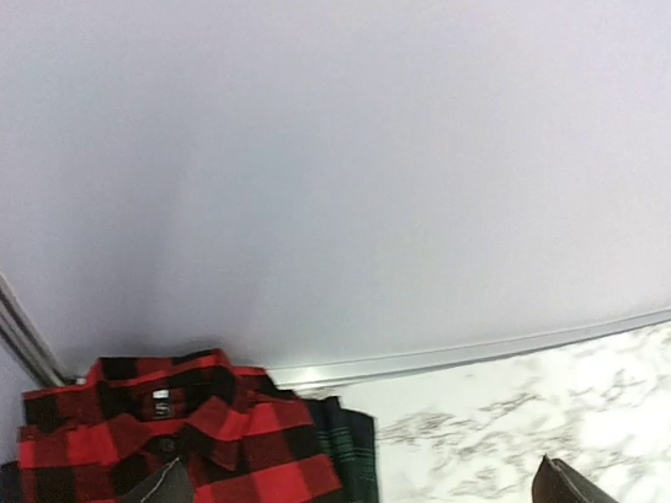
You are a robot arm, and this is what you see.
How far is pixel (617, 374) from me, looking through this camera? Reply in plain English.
Relative to the camera, pixel (617, 374) sits at a depth of 550 mm.
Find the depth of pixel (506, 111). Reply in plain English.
The range from the camera to pixel (506, 111) is 278 mm.
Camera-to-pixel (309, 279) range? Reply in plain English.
The estimated depth of pixel (309, 279) from the camera is 377 mm.
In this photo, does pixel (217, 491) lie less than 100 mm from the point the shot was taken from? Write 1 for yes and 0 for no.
0
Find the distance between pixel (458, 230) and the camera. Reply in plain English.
In this image, the depth of pixel (458, 230) is roughly 367 mm.
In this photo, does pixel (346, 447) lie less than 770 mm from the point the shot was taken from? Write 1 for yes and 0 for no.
1
